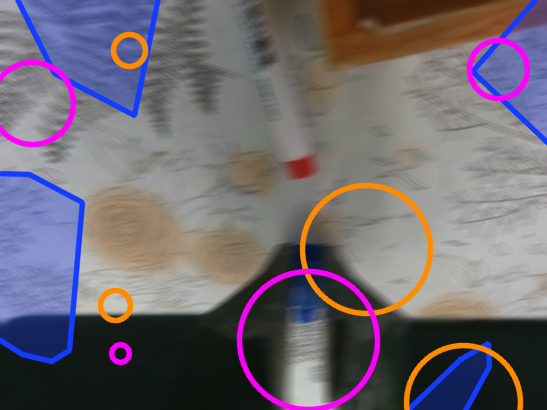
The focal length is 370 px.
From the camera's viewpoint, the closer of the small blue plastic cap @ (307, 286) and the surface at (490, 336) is the surface at (490, 336).
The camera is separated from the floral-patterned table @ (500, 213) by 136 mm.
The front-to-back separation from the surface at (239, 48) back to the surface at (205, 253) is 36 mm.
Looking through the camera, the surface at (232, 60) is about 124 mm away.
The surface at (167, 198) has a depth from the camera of 149 mm.
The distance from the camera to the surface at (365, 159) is 133 mm.
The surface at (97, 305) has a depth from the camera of 177 mm.
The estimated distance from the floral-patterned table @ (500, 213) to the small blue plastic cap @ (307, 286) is 81 mm.
